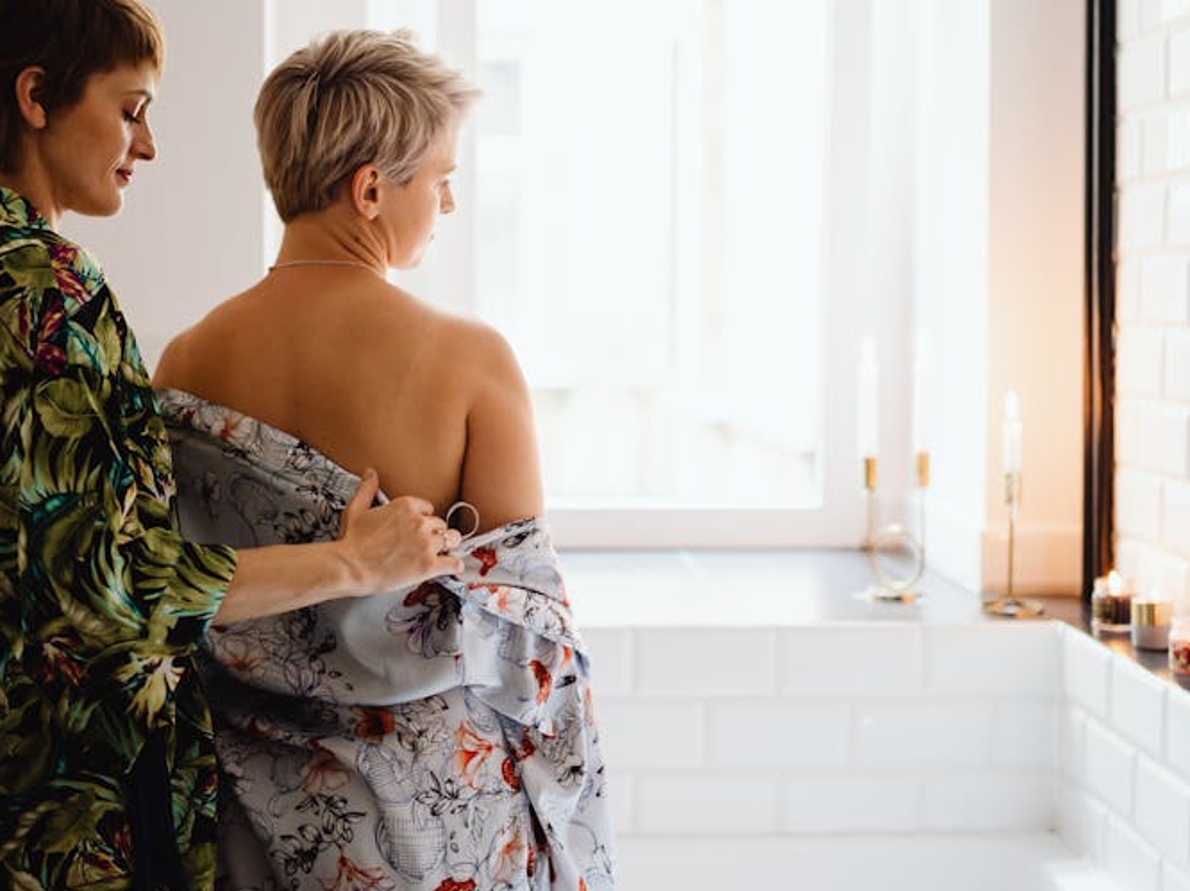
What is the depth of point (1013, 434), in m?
2.61
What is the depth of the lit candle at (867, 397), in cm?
277.0
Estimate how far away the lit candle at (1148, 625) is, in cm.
227.5
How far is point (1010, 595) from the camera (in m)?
2.62
